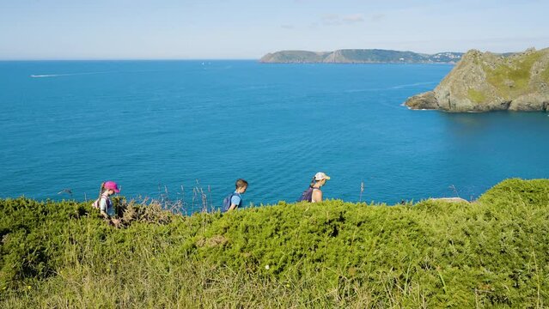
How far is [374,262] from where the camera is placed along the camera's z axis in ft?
22.6

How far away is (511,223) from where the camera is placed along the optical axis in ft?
21.0

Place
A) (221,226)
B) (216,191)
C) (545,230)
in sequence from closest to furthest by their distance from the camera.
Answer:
(545,230) → (221,226) → (216,191)

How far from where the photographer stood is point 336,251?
7156 mm

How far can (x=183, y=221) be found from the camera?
356 inches

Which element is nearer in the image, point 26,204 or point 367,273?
point 367,273

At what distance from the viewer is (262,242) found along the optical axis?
7.33 metres

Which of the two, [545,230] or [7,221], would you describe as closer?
[545,230]

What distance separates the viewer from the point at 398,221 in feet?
24.7

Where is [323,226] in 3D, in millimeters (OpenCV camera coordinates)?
(894, 1310, 7598)

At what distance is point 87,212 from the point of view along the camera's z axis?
9.41 meters

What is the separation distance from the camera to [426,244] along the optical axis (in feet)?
22.8

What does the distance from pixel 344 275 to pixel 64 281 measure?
15.1 feet

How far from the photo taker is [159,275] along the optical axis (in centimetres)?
655

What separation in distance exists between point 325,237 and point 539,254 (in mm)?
3227

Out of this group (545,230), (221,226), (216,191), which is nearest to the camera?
(545,230)

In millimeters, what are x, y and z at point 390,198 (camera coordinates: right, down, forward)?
(12962, 4945, 46500)

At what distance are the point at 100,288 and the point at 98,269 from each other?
1079mm

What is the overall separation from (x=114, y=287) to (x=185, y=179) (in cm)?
4629

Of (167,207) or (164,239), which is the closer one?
(164,239)

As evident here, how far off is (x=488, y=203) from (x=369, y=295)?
18.6 feet

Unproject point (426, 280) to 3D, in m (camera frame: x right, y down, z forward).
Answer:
(2.25, 1.86, 6.16)

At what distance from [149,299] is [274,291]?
1814 millimetres
